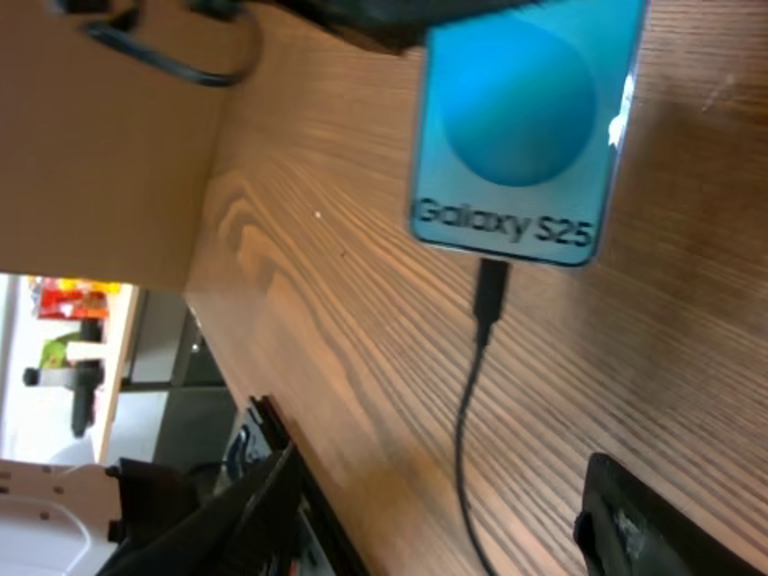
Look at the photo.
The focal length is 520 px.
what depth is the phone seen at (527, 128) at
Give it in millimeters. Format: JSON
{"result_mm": 173}
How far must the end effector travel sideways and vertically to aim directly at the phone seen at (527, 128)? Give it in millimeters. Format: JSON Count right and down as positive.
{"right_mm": 28, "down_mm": -47}
